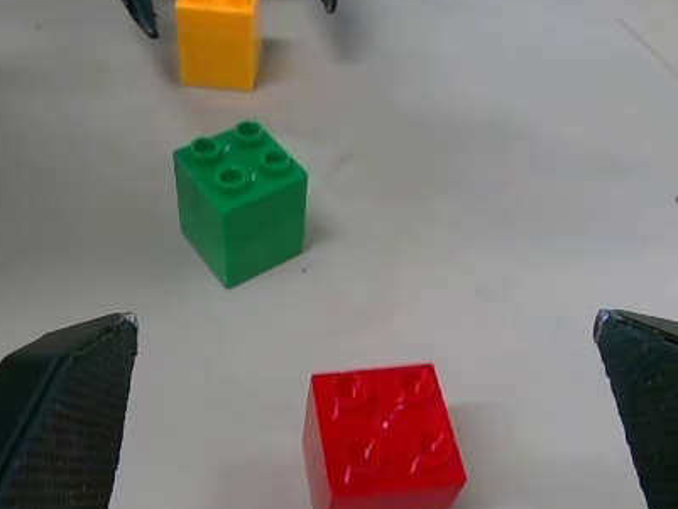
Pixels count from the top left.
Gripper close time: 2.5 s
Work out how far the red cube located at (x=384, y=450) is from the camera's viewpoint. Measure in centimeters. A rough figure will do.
14 cm
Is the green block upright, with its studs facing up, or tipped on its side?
The green block is upright with its studs facing up.
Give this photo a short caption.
Toy bricks on a pale surface
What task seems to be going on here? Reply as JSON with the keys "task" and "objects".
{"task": "picking up or arranging toy blocks with a gripper", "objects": "toy blocks"}
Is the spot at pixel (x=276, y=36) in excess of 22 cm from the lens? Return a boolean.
True
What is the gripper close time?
2.5 s
